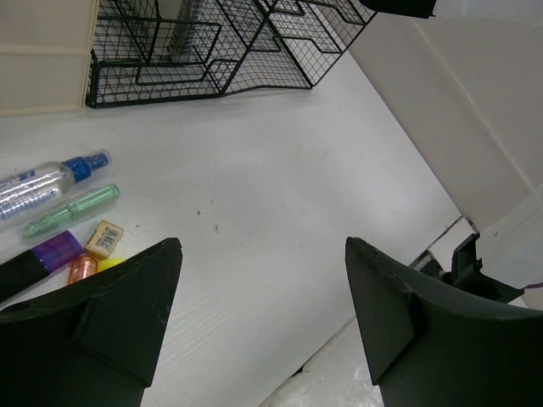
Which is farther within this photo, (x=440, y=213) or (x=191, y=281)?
(x=440, y=213)

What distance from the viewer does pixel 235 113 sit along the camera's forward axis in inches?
19.37

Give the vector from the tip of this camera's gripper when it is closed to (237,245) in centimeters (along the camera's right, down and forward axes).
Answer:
(-3.6, 2.8, 24.2)

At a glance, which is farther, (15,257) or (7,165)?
(7,165)

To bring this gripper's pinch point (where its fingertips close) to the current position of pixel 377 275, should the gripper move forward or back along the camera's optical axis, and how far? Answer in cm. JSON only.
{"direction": "back", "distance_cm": 4.6}

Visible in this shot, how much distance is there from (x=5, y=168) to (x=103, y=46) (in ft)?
0.682

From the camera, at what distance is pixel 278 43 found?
0.641 metres

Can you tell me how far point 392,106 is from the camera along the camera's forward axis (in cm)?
76.1

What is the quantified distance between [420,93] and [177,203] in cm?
59.2

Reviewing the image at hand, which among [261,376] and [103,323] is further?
[261,376]

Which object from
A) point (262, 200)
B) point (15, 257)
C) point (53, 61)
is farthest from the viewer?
point (262, 200)

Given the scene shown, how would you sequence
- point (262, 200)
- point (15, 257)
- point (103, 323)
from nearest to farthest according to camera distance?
point (103, 323)
point (15, 257)
point (262, 200)

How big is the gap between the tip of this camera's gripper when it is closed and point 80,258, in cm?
22.1

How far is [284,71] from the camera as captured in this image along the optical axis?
0.607 meters

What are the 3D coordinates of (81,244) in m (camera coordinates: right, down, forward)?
(-0.177, 0.033, 0.303)

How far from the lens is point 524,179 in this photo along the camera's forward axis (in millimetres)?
626

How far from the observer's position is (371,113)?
2.334ft

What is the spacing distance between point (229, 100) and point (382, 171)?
12.44 inches

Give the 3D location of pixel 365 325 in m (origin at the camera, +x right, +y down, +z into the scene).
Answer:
(0.033, 0.042, 0.119)

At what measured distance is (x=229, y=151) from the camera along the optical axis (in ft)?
1.481

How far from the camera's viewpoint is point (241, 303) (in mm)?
361

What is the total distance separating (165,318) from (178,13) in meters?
0.401

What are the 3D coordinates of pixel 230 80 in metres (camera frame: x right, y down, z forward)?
(-0.061, -0.180, 0.465)

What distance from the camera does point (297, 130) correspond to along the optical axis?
55.1 cm

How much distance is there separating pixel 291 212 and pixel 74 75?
0.292 m

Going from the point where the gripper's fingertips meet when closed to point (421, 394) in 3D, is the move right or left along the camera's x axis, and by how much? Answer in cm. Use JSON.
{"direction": "right", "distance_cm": 4.0}

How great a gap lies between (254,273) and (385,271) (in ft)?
0.977
